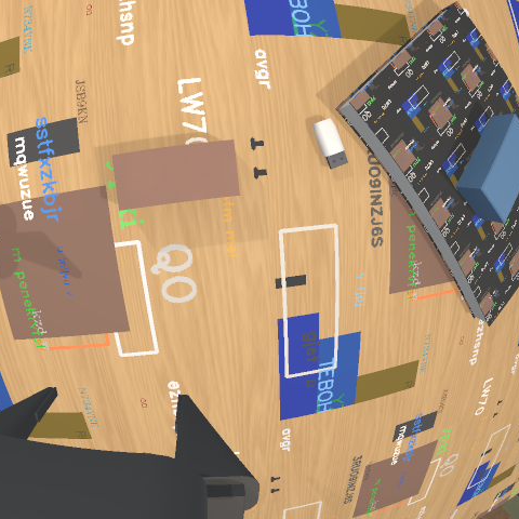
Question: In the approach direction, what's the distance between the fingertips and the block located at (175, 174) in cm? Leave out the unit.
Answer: 7.2

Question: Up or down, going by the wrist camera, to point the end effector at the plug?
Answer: up

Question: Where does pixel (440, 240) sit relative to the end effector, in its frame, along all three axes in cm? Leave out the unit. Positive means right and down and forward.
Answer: 22.8, -6.1, 9.4

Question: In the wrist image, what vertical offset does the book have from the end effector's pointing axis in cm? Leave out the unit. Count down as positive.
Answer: -13.1

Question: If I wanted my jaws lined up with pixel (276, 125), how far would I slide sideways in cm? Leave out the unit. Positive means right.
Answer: 9.0

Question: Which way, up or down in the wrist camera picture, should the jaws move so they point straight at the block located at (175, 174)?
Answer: up

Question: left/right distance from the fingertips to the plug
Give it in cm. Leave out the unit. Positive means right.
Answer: 12.5

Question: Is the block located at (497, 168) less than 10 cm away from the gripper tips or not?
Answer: No

